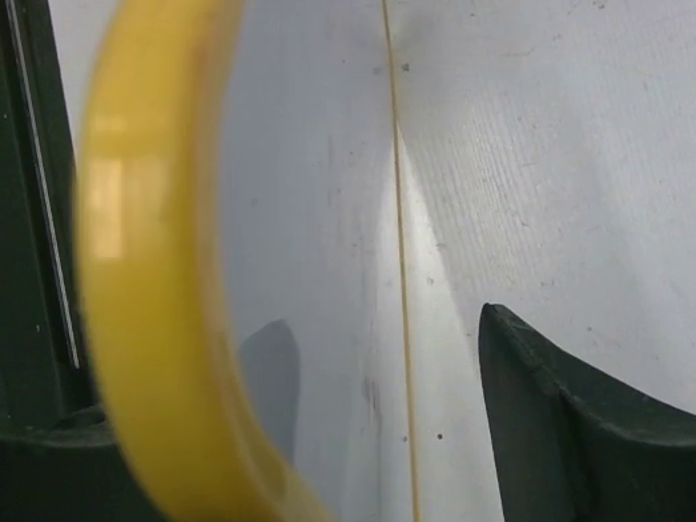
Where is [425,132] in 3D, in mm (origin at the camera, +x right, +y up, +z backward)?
(47, 78, -347)

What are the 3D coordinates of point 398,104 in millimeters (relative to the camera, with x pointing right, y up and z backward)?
(32, 96, -351)

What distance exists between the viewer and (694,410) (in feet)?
1.017

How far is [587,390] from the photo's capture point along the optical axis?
0.293 feet

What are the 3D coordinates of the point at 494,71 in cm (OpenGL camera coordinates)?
(8.9, 11.5, -34.1)

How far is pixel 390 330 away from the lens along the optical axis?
344mm

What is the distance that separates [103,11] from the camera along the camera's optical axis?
1.287 feet

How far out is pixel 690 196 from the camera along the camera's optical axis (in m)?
0.316

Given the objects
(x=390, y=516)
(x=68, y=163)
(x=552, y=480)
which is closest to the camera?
(x=552, y=480)

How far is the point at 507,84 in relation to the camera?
339mm

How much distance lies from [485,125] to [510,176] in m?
0.034

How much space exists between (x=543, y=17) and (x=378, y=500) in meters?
0.303

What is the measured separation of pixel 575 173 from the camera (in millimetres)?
329

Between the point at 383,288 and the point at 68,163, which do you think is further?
the point at 68,163

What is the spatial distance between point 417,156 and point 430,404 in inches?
5.80

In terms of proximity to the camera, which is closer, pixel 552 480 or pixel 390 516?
pixel 552 480

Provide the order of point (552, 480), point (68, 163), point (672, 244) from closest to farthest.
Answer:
1. point (552, 480)
2. point (672, 244)
3. point (68, 163)

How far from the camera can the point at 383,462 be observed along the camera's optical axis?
0.340m

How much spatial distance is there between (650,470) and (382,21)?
13.72 inches

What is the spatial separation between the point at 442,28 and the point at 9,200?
0.300m

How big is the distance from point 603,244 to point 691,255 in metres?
0.050

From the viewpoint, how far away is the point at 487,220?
337 millimetres
